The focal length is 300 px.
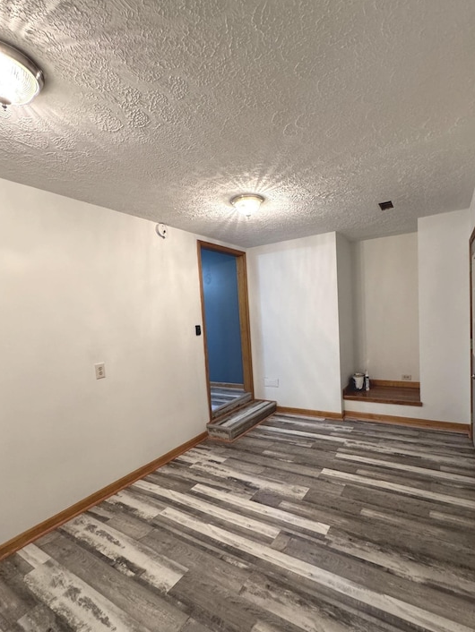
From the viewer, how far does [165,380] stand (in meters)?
3.11

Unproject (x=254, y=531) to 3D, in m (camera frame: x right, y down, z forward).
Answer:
(0.12, 1.44, 1.88)

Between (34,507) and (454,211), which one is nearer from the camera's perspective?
(34,507)

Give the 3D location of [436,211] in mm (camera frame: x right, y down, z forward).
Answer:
(2092, -1078, 3151)

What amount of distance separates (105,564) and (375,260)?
14.4 feet

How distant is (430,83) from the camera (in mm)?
1379

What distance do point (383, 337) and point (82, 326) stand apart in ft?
12.3

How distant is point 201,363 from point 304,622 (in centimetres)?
257

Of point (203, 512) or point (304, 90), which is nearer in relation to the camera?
point (304, 90)

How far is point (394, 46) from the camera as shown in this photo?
1192 mm

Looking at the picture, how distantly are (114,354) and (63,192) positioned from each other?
131 cm

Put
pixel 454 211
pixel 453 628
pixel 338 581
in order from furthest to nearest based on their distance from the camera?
pixel 454 211 > pixel 338 581 > pixel 453 628

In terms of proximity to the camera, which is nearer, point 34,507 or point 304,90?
point 304,90

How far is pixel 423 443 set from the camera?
113 inches

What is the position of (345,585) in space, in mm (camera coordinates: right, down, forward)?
(563, 1409, 1419)

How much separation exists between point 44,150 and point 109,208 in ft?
3.01

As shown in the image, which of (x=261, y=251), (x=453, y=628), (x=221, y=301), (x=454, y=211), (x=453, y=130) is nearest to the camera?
(x=453, y=628)

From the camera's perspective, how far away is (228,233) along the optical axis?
144 inches

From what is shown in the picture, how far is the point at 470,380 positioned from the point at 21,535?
4.14 meters

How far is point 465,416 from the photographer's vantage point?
10.1 ft

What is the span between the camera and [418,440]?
2950 mm

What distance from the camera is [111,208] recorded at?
276cm

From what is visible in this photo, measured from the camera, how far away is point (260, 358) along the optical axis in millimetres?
4404
